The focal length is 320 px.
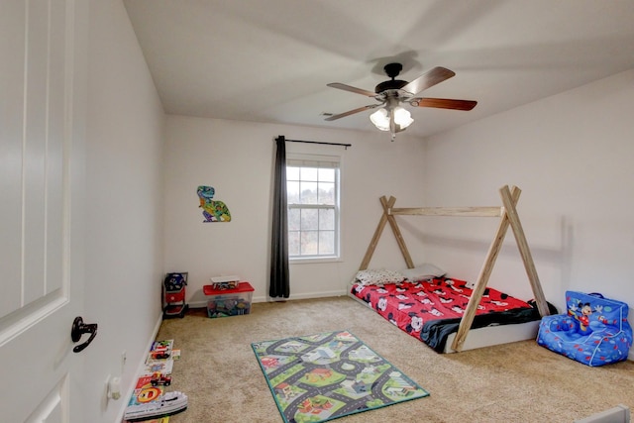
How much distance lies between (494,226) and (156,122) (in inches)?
158

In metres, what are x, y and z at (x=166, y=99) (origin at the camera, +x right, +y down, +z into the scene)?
(-1.61, -1.20, 3.43)

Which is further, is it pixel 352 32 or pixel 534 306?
pixel 534 306

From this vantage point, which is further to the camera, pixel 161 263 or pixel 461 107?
pixel 161 263

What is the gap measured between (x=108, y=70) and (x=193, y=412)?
197 cm

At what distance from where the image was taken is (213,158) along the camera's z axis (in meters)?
4.10

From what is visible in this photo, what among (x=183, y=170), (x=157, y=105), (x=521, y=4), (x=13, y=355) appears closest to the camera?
(x=13, y=355)

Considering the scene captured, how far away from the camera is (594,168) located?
116 inches

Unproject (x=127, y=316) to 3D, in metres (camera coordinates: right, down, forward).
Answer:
(-1.18, 0.65, 1.99)

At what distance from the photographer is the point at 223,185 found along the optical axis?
414 cm

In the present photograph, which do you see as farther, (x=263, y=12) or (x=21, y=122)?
(x=263, y=12)

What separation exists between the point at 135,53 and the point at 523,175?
3.90m

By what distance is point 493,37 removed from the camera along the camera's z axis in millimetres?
2201

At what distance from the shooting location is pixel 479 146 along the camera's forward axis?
13.7ft

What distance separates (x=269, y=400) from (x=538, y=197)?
3.32 m

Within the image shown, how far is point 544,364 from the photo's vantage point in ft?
8.49

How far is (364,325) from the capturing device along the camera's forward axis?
3439 mm

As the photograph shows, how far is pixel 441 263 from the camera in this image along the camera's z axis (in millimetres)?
4816

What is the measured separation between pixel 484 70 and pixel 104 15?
273 cm

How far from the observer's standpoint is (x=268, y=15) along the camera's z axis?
6.54ft

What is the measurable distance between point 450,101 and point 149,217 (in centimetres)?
267

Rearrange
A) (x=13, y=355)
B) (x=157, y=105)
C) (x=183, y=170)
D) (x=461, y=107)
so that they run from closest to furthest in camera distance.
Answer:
(x=13, y=355) < (x=461, y=107) < (x=157, y=105) < (x=183, y=170)

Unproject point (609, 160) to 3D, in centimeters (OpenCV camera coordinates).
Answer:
(260, -45, 284)
